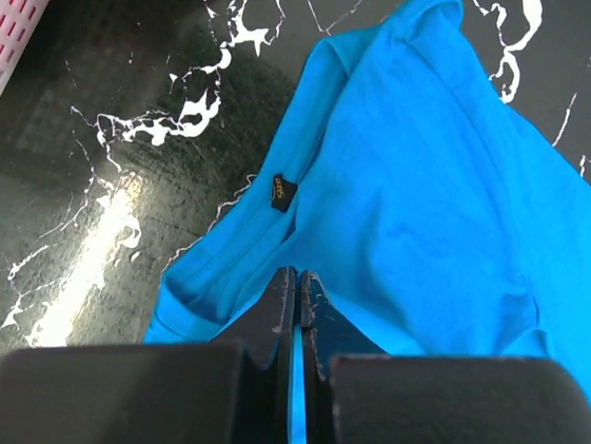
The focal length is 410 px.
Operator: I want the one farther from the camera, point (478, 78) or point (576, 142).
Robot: Point (576, 142)
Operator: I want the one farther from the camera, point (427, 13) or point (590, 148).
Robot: Point (590, 148)
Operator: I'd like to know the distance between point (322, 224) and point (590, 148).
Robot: 18.2 cm
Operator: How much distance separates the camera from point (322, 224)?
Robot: 22.7 cm
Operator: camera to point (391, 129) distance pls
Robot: 21.8 cm
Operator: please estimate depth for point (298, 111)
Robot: 22.3 cm
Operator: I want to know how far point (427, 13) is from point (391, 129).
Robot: 5.8 cm
